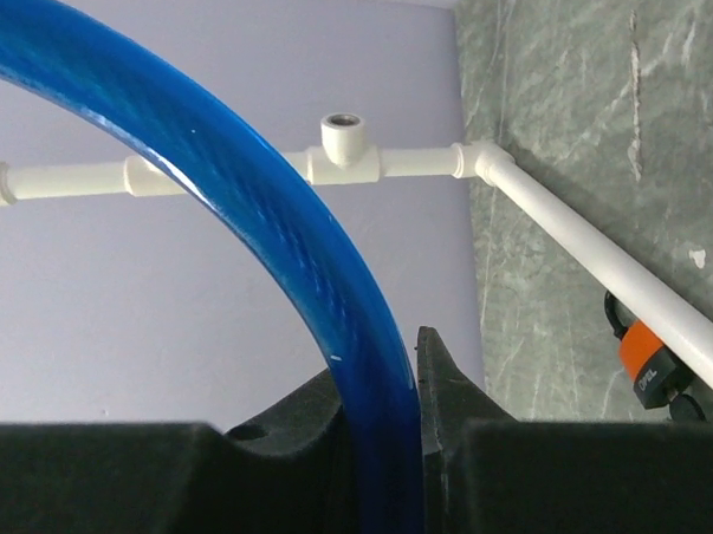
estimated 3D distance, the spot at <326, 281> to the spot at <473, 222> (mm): 524
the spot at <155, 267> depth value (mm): 563
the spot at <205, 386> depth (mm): 579
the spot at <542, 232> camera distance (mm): 434
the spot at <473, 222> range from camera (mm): 580
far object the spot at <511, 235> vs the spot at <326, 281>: spot at <511, 235>
